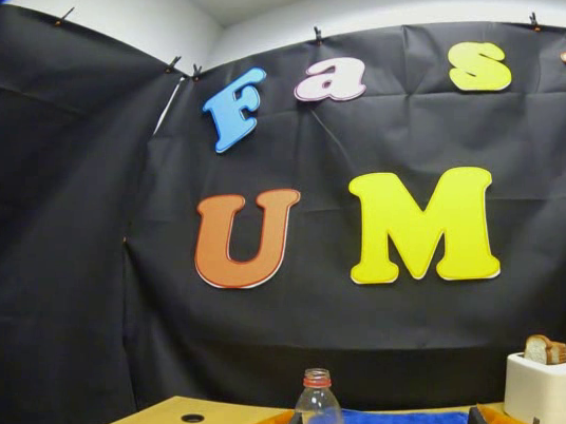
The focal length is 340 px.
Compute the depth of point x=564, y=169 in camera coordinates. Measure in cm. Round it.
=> Roughly 60 cm.
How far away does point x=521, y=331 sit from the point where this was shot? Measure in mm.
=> Roughly 518 mm.
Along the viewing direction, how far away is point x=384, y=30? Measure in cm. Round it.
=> Roughly 100 cm.
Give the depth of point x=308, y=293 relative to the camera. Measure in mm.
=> Roughly 724 mm.
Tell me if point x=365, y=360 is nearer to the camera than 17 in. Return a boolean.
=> False
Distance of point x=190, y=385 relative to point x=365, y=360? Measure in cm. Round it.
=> Roughly 50 cm.
